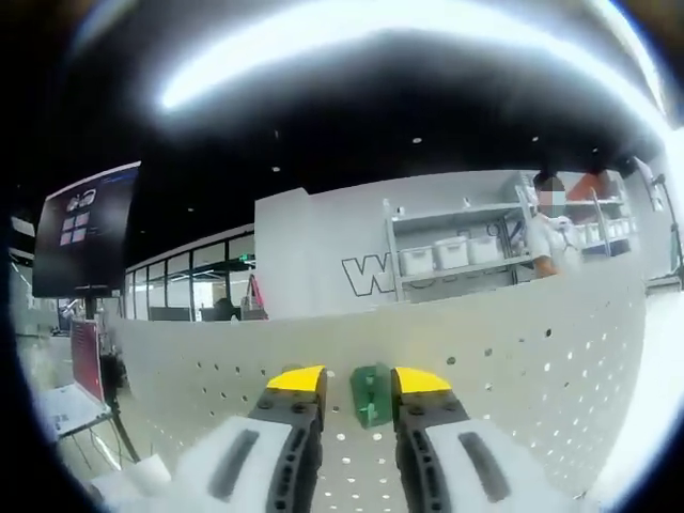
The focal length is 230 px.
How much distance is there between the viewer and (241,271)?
3587mm

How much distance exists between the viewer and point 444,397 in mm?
80

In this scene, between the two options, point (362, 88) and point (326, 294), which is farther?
point (326, 294)

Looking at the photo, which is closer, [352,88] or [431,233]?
[352,88]

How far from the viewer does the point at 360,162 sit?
2.491 meters

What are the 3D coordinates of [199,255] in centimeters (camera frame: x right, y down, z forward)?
(-317.9, -13.2, 380.3)

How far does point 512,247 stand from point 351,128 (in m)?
2.376

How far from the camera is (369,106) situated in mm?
1689

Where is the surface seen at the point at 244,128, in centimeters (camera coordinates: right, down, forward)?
(-106.8, -128.1, 169.6)

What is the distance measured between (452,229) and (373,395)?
2674 mm

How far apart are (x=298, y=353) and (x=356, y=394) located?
0.153ft

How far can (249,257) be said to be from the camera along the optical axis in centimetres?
357.9

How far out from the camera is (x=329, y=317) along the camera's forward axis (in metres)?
0.139

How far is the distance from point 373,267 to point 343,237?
0.519m

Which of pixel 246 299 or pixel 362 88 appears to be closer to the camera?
pixel 362 88

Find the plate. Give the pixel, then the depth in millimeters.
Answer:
(513,374), 112 millimeters

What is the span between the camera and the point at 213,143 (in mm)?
1743

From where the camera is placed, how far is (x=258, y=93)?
4.449 feet
